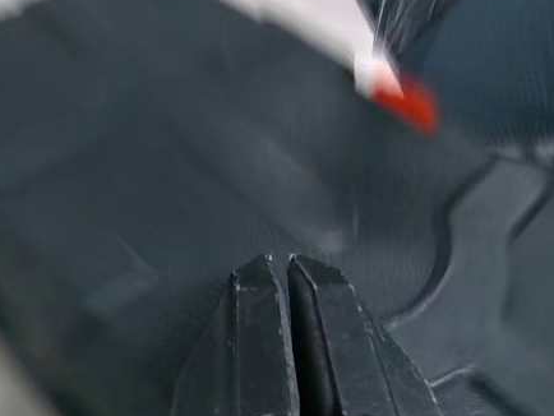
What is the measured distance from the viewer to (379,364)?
0.07 meters

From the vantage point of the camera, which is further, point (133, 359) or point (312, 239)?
point (312, 239)

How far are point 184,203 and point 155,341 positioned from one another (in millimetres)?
35

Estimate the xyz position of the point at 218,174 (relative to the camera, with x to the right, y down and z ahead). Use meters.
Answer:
(-0.015, -0.008, 0.126)

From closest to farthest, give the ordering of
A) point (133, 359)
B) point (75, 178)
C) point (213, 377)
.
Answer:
point (213, 377) → point (133, 359) → point (75, 178)

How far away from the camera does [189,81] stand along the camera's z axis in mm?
152

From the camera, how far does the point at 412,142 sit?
152mm

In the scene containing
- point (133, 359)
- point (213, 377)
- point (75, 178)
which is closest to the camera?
point (213, 377)

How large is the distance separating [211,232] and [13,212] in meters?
0.04

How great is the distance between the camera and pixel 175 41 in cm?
16.7

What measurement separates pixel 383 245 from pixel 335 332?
0.06m

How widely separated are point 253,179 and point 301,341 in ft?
0.20

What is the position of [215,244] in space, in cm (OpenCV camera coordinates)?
(-1.4, 0.8, 11.0)

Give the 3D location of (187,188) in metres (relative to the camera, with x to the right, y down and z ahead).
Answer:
(-0.022, -0.005, 0.121)

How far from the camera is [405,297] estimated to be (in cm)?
11.5

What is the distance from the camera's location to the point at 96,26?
0.532 ft

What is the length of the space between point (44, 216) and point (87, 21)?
82 millimetres

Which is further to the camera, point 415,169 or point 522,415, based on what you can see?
point 415,169

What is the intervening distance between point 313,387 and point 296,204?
65 mm

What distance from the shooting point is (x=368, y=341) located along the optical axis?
0.225 ft

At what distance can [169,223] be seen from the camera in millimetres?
113

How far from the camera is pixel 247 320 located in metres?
0.07
